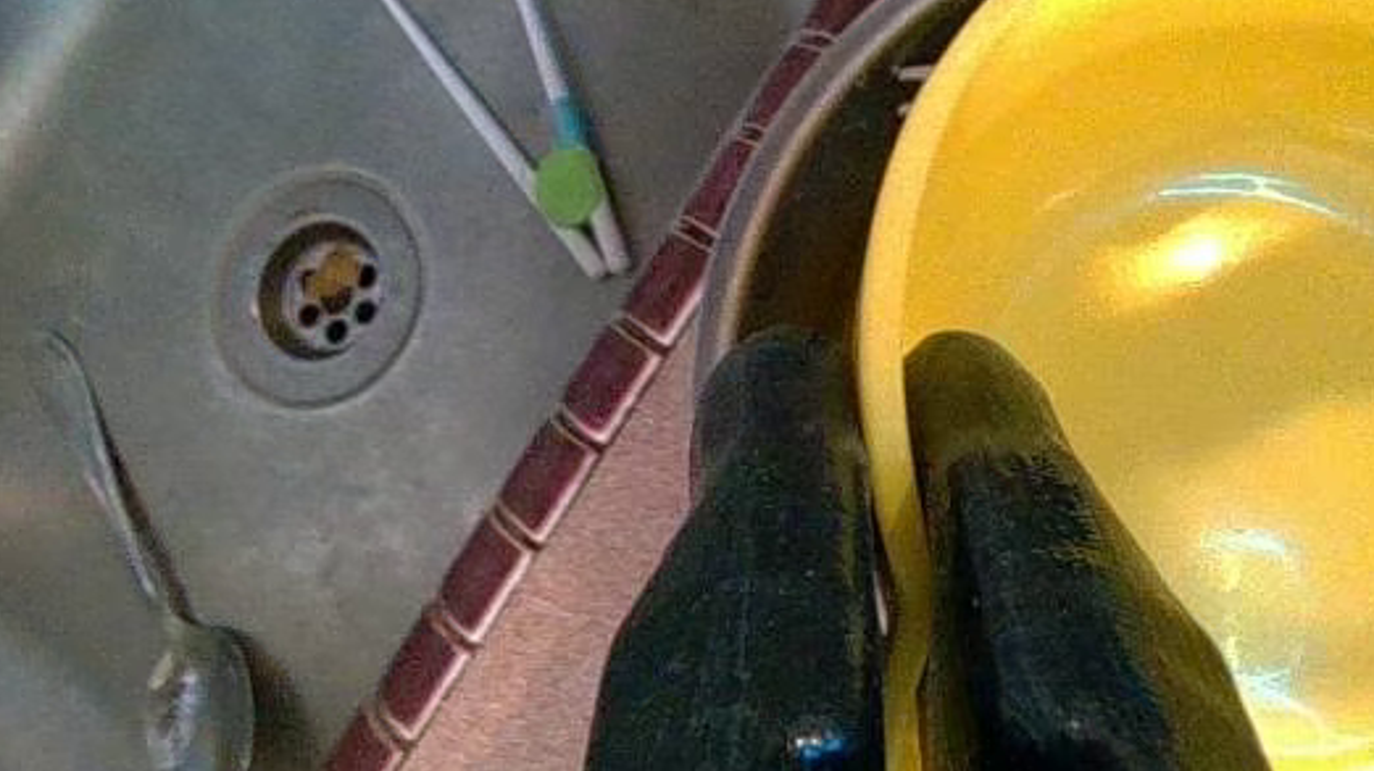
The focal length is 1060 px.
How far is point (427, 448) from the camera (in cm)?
36.2
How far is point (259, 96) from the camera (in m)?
0.391
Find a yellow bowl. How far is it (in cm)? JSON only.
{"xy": [1262, 161], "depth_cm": 13.7}
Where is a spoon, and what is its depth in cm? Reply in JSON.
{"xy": [196, 711], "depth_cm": 34.7}
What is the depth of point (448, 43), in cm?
37.6
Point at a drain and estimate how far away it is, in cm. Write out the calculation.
Position in the image: (319, 290)
Edges: (318, 174), (318, 403)
Span in pixels = 403 − 174 = 229 px
Physical span ≈ 8.3 cm
Distance from the camera = focal length × physical span / span in pixels = 1060 × 8.3 / 229 = 38.4 cm
